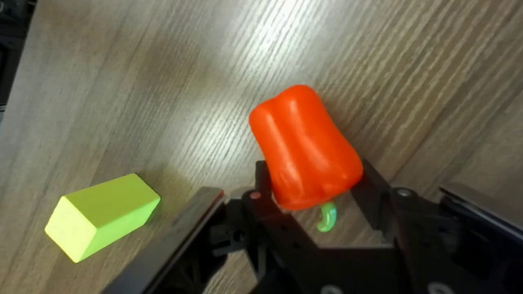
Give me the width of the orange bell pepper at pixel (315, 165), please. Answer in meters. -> About 0.040 meters.
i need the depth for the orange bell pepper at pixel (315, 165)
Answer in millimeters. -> About 143 millimeters.
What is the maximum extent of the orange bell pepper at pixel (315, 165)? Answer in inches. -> About 2.2 inches.
